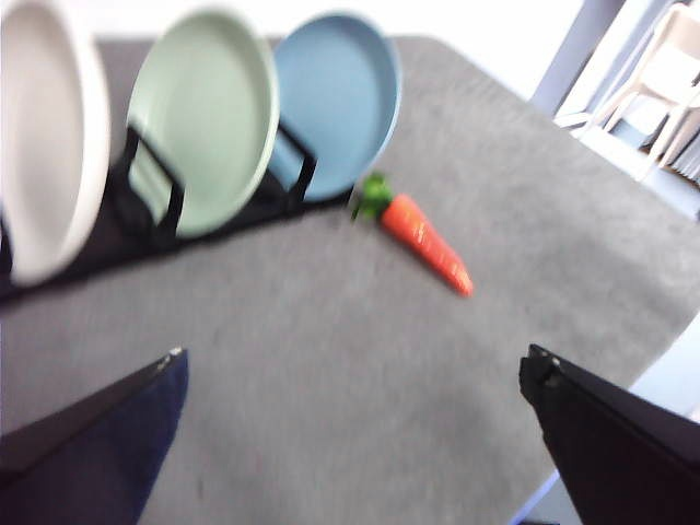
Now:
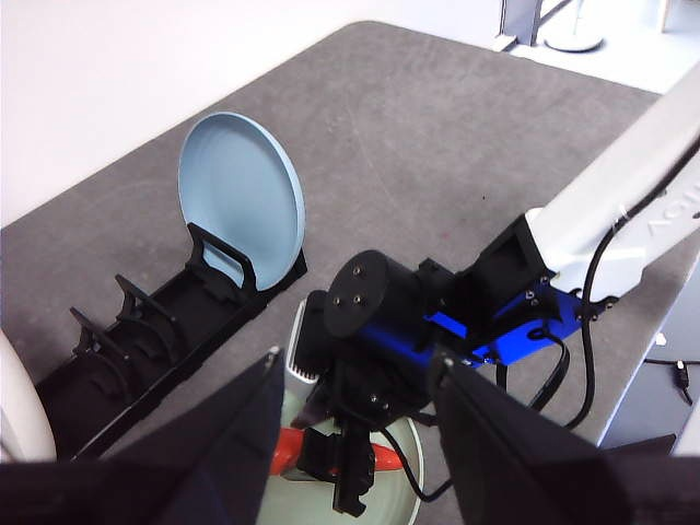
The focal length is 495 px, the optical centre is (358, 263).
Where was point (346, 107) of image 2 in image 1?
[409, 94]
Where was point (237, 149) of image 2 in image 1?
[343, 59]
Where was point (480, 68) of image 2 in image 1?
[529, 120]
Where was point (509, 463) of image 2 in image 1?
on the gripper
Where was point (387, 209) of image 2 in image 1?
[430, 187]
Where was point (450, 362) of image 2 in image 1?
on the gripper
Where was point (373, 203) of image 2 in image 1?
[418, 177]
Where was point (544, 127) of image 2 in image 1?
[574, 185]
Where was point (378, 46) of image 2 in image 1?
[446, 63]
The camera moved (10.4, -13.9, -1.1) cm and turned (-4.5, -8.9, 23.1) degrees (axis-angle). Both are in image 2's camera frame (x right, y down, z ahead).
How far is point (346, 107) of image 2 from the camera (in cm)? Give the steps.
Same point in image 1: (409, 94)
Lens distortion: small
Corrected for the turn = (409, 94) rotated by (4.5, 8.9, -23.1) degrees = (406, 24)
Shift in y = 24 − 107 = -83 px
Pixels from centre = 24 − 263 = -239 px
Depth = (focal length × move down − pixels from centre × move ahead) / shift = (495 × (-13.9) − (-239) × (-1.1)) / (-83) = (-6880.5 − 262.9) / (-83) = -7143.4 / (-83) = 86.1 cm
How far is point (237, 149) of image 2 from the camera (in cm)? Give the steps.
Same point in image 1: (343, 59)
Lens distortion: small
Corrected for the turn = (343, 59) rotated by (4.5, 8.9, -23.1) degrees = (329, 22)
Shift in y = 22 − 149 = -127 px
Pixels from centre = 22 − 263 = -241 px
Depth = (focal length × move down − pixels from centre × move ahead) / shift = (495 × (-13.9) − (-241) × (-1.1)) / (-127) = (-6880.5 − 265.1) / (-127) = -7145.6 / (-127) = 56.3 cm
